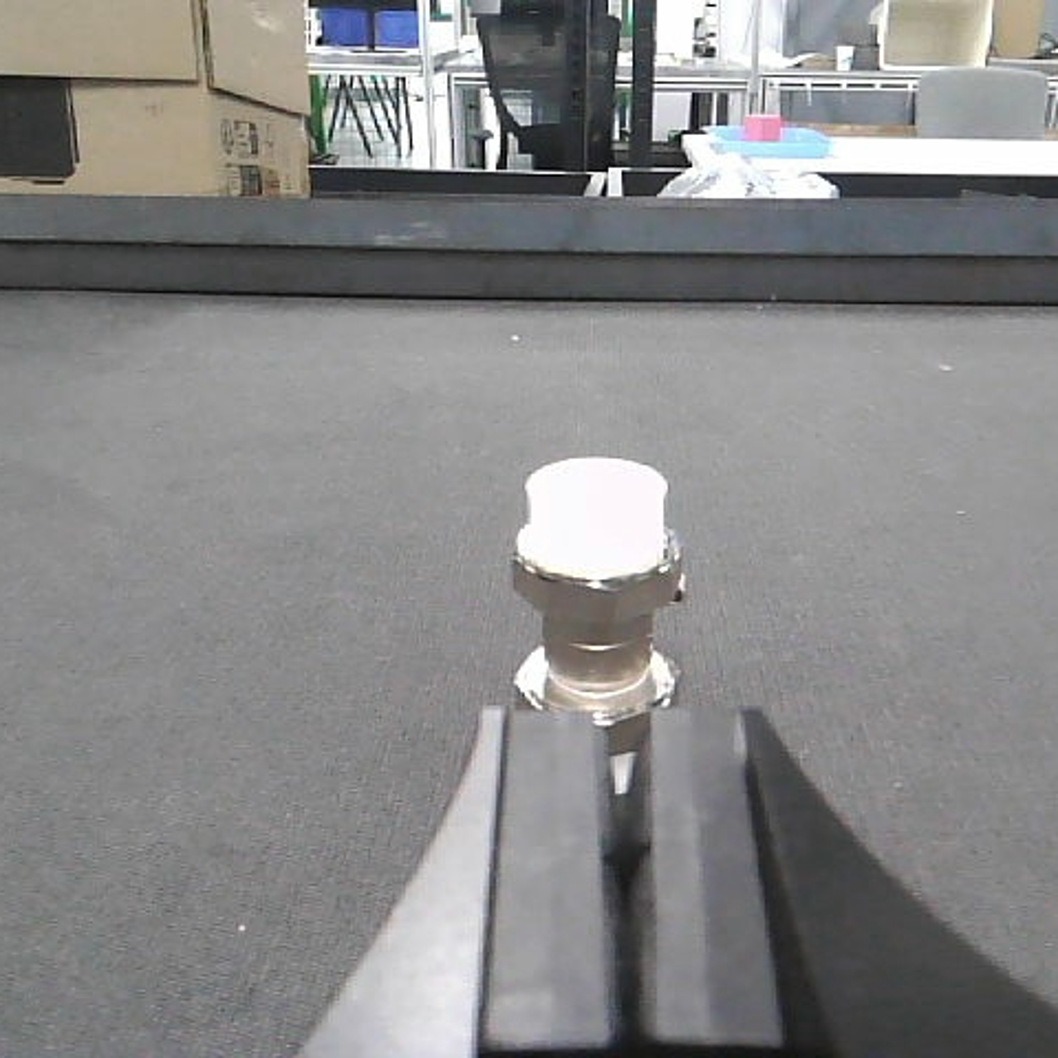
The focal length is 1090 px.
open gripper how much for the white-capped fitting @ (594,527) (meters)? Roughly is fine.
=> 0.04
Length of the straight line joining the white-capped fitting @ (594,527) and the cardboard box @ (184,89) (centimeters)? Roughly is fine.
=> 73
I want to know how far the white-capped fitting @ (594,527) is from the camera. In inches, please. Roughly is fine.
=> 11
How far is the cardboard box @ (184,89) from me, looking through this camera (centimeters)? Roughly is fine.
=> 85
